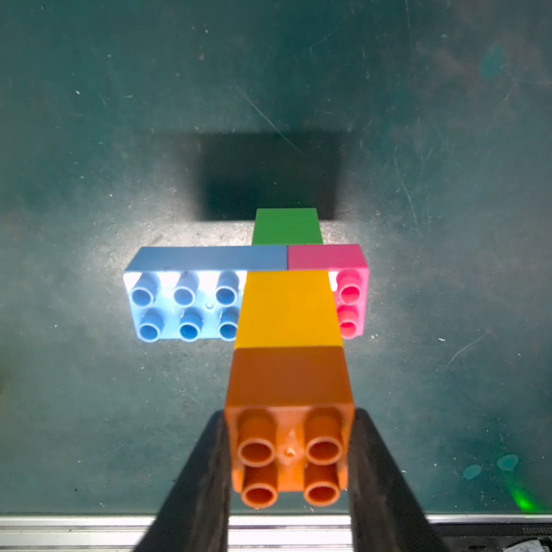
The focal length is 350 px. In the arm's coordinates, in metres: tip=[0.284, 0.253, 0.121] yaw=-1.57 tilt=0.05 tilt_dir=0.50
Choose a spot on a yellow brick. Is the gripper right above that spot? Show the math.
Yellow brick: pixel (288, 307)
Spot straight below the gripper: (280, 434)
Error right in the picture ≈ 0.002 m
Error up in the picture ≈ 0.018 m
Picture right, in the arm's axes = (cos(yaw), sin(yaw)) = (cos(-1.57), sin(-1.57)) = (0.001, -1.000)
Picture up, in the arm's axes = (-sin(yaw), cos(yaw)) = (1.000, 0.001)
Move = error right × picture right + error up × picture up = 0.002 × (0.001, -1.000) + 0.018 × (1.000, 0.001) = (0.018, -0.002) m
Target = tip + move = (0.284, 0.253) + (0.018, -0.002) = (0.302, 0.251) m
Length of the move = √(0.018² + (-0.002)²) = 0.018 m
Lined up (within 0.02 m)? 0.018 < 0.02, so yes
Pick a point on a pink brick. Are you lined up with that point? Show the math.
Pink brick: pixel (349, 277)
Spot straight below the gripper: (280, 434)
Error right in the picture ≈ 0.025 m
Error up in the picture ≈ 0.016 m
Picture right, in the arm's axes = (cos(yaw), sin(yaw)) = (cos(-1.57), sin(-1.57)) = (0.001, -1.000)
Picture up, in the arm's axes = (-sin(yaw), cos(yaw)) = (1.000, 0.001)
Move = error right × picture right + error up × picture up = 0.025 × (0.001, -1.000) + 0.016 × (1.000, 0.001) = (0.016, -0.025) m
Target = tip + move = (0.284, 0.253) + (0.016, -0.025) = (0.300, 0.228) m
Length of the move = √(0.016² + (-0.025)²) = 0.030 m
Lined up (within 0.02 m)? 0.030 ≥ 0.02, so no
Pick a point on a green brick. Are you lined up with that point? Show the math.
Green brick: pixel (287, 226)
Spot straight below the gripper: (280, 434)
Error right in the picture ≈ 0.001 m
Error up in the picture ≈ 0.020 m
Picture right, in the arm's axes = (cos(yaw), sin(yaw)) = (cos(-1.57), sin(-1.57)) = (0.001, -1.000)
Picture up, in the arm's axes = (-sin(yaw), cos(yaw)) = (1.000, 0.001)
Move = error right × picture right + error up × picture up = 0.001 × (0.001, -1.000) + 0.020 × (1.000, 0.001) = (0.020, -0.001) m
Target = tip + move = (0.284, 0.253) + (0.020, -0.001) = (0.304, 0.252) m
Length of the move = √(0.020² + (-0.001)²) = 0.02002 m
Lined up (within 0.02 m)? 0.02002 ≥ 0.02, so no
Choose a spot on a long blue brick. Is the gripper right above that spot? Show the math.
Long blue brick: pixel (184, 299)
Spot straight below the gripper: (280, 434)
Error right in the picture ≈ -0.039 m
Error up in the picture ≈ 0.006 m
Picture right, in the arm's axes = (cos(yaw), sin(yaw)) = (cos(-1.57), sin(-1.57)) = (0.001, -1.000)
Picture up, in the arm's axes = (-sin(yaw), cos(yaw)) = (1.000, 0.001)
Move = error right × picture right + error up × picture up = -0.039 × (0.001, -1.000) + 0.006 × (1.000, 0.001) = (0.006, 0.039) m
Target = tip + move = (0.284, 0.253) + (0.006, 0.039) = (0.290, 0.292) m
Length of the move = √(0.006² + 0.039²) = 0.039 m
Lined up (within 0.02 m)? 0.039 ≥ 0.02, so no
